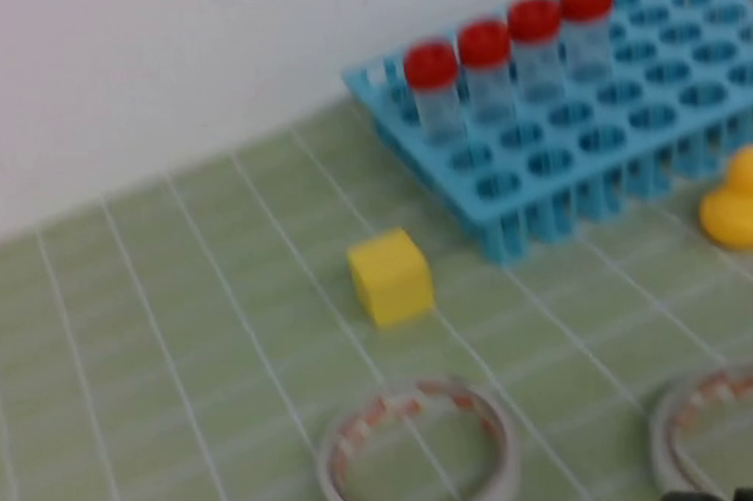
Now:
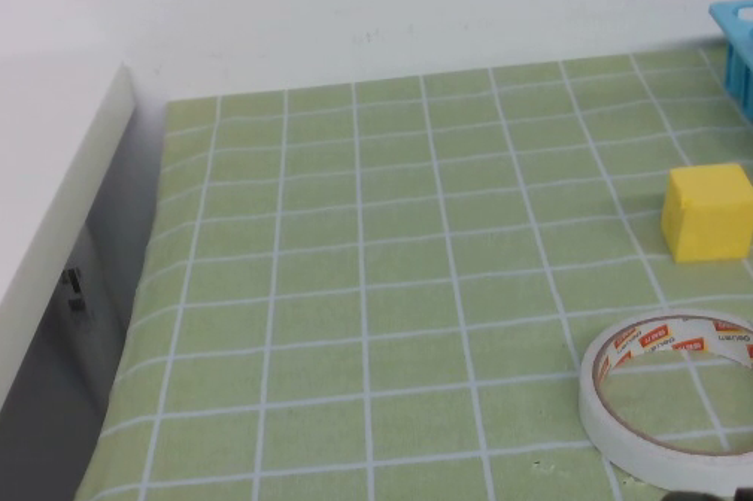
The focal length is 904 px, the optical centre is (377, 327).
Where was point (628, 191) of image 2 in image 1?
[323, 266]
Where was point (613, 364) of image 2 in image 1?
[348, 451]
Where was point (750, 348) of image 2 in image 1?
[454, 399]
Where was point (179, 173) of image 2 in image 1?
out of view
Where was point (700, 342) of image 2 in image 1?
[414, 404]
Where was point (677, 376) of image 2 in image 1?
[404, 441]
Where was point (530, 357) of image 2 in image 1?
[274, 466]
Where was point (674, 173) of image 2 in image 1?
[351, 254]
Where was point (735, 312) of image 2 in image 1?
[435, 367]
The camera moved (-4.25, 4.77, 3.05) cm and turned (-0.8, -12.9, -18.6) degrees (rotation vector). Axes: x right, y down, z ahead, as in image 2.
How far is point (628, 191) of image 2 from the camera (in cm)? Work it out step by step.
In image 1: (323, 266)
Lens distortion: small
With the camera's turn undone = (323, 266) rotated by (0.8, 12.9, 18.6) degrees = (549, 271)
Shift in y = 271 - 191 = 80 px
Pixels from centre = 271 - 327 = -56 px
Depth = (focal length × move down - pixels from centre × move ahead) / shift = (904 × 4.77 - (-56) × 3.05) / 80 = (4312.08 - (-170.8)) / 80 = 4482.88 / 80 = 56.0 cm
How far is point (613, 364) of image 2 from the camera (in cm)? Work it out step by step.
In image 1: (348, 451)
Lens distortion: small
With the camera's turn undone = (348, 451) rotated by (0.8, 12.9, 18.6) degrees = (513, 457)
Shift in x = 513 - 613 = -100 px
Pixels from centre = 513 - 377 = 136 px
Depth = (focal length × move right - pixels from centre × move ahead) / shift = (904 × (-4.25) - 136 × 3.05) / (-100) = (-3842 - 414.8) / (-100) = -4256.8 / (-100) = 42.6 cm
